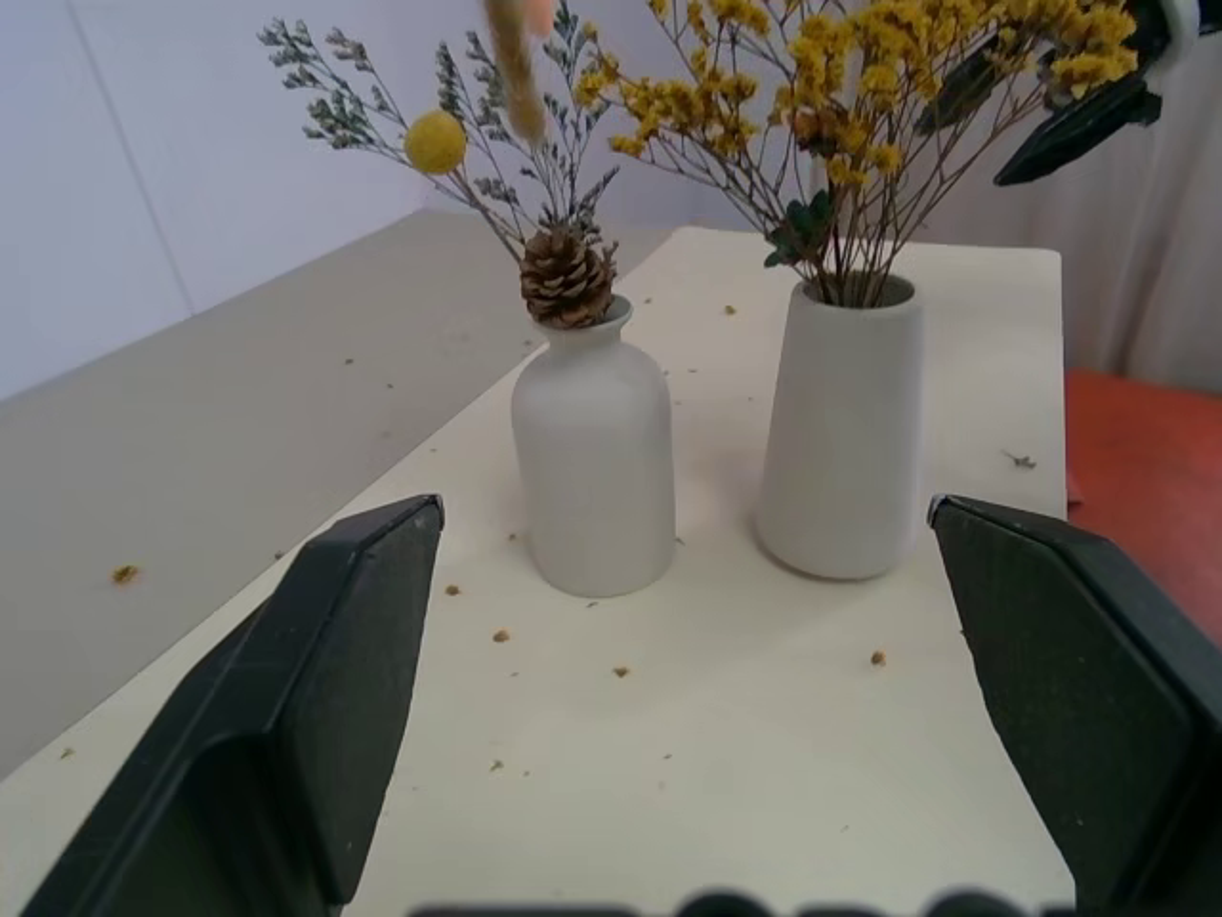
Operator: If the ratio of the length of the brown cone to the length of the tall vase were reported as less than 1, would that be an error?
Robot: no
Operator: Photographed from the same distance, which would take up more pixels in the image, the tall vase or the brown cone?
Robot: the tall vase
